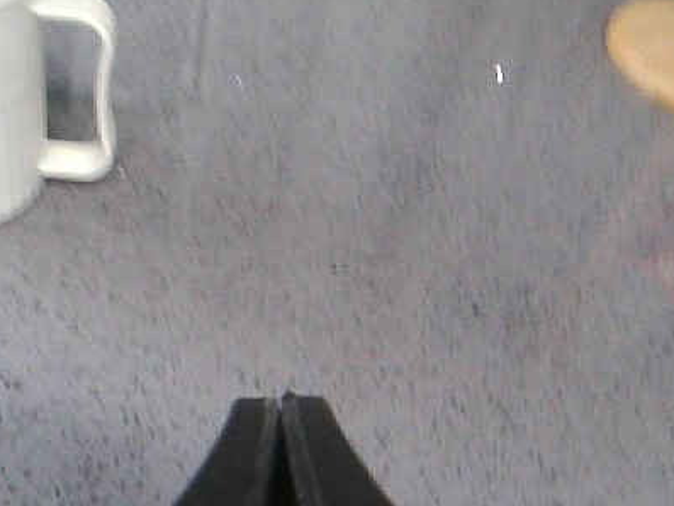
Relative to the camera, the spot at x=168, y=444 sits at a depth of 274 mm.
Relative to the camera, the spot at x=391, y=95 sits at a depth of 446 mm.
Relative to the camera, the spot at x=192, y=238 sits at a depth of 343 mm.
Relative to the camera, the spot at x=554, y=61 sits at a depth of 504 mm.
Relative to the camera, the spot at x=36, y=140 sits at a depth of 323 mm.
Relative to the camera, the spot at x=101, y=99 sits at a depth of 324 mm.
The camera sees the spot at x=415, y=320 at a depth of 336 mm.
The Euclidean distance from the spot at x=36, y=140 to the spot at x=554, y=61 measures 312 mm.
